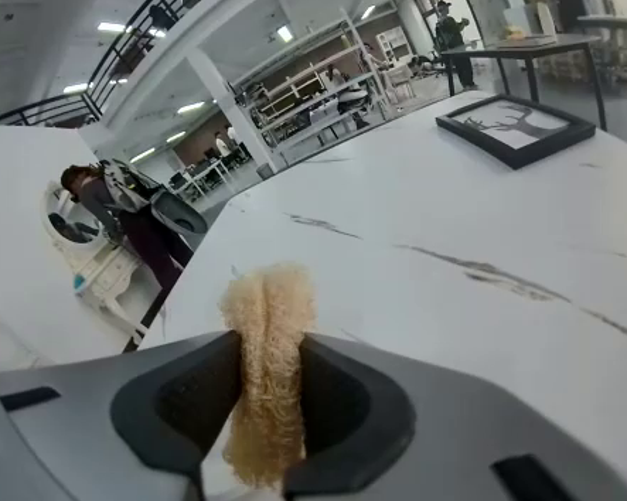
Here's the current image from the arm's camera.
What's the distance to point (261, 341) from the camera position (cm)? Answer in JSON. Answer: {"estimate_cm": 8.7}
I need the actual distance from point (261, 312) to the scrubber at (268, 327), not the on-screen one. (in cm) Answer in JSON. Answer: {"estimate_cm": 0.7}
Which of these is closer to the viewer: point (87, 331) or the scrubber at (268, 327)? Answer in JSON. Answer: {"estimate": "scrubber at (268, 327)"}
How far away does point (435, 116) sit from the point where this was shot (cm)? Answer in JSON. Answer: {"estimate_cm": 36.6}
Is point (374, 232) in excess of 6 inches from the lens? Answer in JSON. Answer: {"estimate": true}
